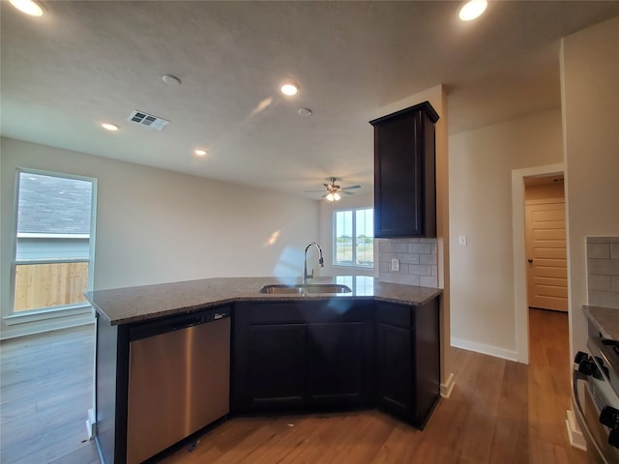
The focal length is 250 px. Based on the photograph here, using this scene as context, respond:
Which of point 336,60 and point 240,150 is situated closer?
point 336,60

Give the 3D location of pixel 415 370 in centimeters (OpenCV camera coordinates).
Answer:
(73, 96, 174)

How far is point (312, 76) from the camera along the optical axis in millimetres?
2041

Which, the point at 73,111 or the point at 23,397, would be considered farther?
the point at 73,111

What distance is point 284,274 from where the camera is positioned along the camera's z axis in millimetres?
7227

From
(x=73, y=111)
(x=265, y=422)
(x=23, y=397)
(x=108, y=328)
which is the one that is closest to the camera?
(x=108, y=328)

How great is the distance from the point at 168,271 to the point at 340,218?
4.74 meters

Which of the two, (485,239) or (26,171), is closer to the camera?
(485,239)

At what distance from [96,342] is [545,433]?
310 centimetres

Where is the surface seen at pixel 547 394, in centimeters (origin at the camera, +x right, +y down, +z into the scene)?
(202, 138, 213)

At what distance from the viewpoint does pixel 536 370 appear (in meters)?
2.54

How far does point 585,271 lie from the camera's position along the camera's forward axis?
5.14 feet

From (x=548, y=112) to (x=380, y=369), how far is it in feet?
10.00

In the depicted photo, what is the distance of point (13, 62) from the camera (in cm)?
188

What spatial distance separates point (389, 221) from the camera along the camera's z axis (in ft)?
7.09

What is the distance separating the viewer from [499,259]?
2.86 m

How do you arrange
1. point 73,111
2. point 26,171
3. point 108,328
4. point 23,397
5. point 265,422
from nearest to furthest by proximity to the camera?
point 108,328 → point 265,422 → point 23,397 → point 73,111 → point 26,171

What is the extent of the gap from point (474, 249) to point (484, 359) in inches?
47.9

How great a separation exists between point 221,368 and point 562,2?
303cm

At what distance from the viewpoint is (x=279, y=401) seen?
185 cm

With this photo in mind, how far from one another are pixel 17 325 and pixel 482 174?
20.8 ft

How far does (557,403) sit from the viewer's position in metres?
2.01

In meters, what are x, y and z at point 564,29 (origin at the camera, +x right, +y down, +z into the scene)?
(1.60, -1.27, 1.58)
